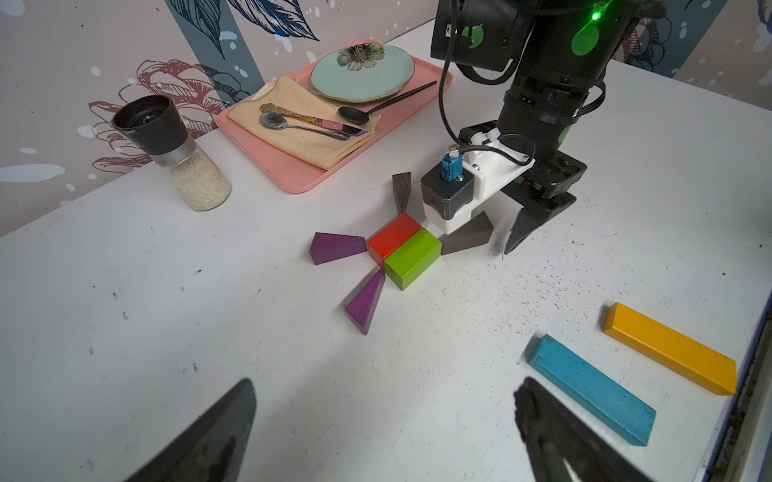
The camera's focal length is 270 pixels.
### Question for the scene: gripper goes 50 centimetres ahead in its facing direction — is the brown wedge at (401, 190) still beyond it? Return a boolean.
False

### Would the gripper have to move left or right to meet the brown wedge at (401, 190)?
Right

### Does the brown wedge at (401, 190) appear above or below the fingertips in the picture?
Above

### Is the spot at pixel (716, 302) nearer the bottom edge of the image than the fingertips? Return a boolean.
False

